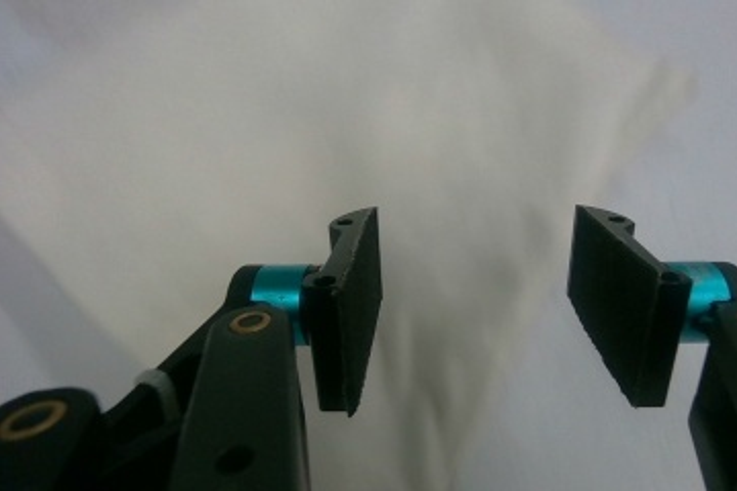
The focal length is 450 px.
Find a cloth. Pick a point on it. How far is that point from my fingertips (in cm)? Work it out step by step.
Where the fingertips would meet: at (466, 279), depth ≈ 11.2 cm
Cloth: at (246, 117), depth ≈ 17.2 cm
Ahead = object depth − fingertip depth = 17.2 − 11.2 = 6.0 cm
Right of the fingertips ≈ -8.0 cm
Down from the fingertips ≈ -5.8 cm
Straight-line distance = √(ahead² + right² + down²) = √(6.0² + (-8.0)² + (-5.8)²) = 11.6 cm
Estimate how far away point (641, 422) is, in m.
0.146
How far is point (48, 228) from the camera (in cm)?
14.8
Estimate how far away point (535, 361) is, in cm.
15.0
